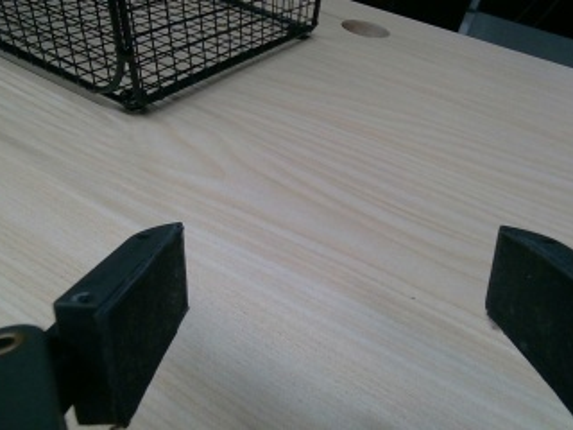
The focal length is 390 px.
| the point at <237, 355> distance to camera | 5 in |
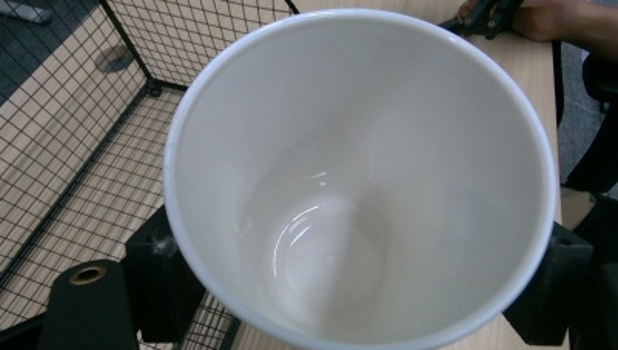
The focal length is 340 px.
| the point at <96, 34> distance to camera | 17 in |
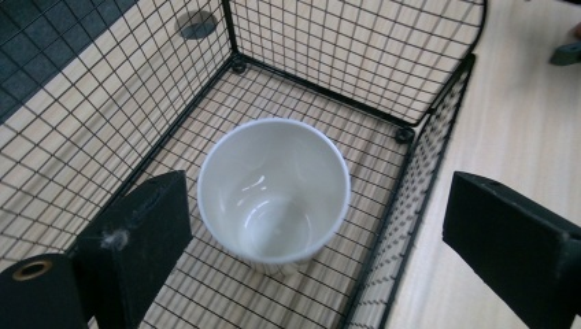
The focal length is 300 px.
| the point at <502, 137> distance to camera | 11 in |
